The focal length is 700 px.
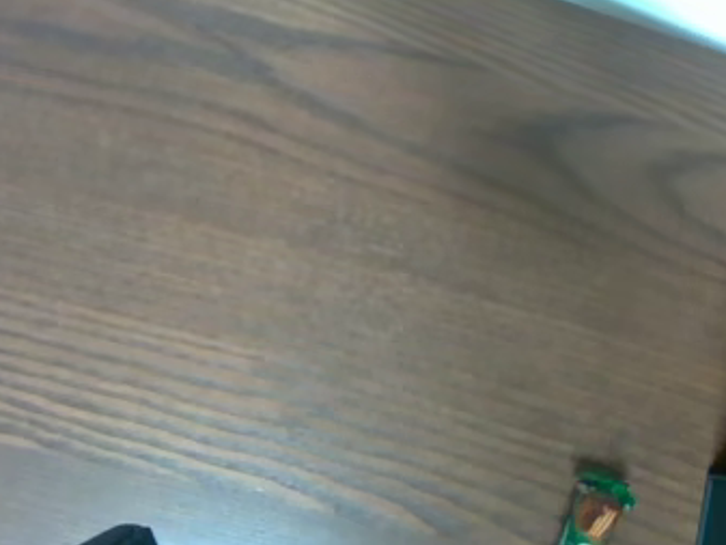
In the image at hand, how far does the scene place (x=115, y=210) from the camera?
1.422 ft

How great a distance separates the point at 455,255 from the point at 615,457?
0.16 metres

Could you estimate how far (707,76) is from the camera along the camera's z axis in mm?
456

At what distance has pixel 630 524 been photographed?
39.7 cm

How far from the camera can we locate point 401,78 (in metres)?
0.45

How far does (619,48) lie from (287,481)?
0.35 m

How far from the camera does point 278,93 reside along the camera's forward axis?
0.45m

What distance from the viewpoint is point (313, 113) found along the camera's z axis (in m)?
0.45

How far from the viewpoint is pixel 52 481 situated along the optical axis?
0.40 m

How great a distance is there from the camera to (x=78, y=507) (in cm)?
40.0

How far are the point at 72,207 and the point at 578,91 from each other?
31.7cm

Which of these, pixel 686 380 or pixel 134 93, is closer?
pixel 686 380

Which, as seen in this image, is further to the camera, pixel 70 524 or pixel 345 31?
pixel 345 31

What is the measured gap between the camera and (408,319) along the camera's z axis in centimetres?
42.1

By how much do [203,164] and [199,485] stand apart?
18.6 centimetres

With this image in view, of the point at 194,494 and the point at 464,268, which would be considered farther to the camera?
the point at 464,268

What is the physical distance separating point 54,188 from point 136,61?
0.294ft

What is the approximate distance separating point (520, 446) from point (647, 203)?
17.8cm

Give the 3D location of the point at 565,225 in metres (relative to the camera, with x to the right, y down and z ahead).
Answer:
(0.129, -0.030, 0.434)

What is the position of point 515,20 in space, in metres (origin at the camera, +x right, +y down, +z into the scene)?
(0.102, -0.166, 0.461)

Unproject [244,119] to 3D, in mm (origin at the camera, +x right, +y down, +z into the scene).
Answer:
(-69, -92, 445)
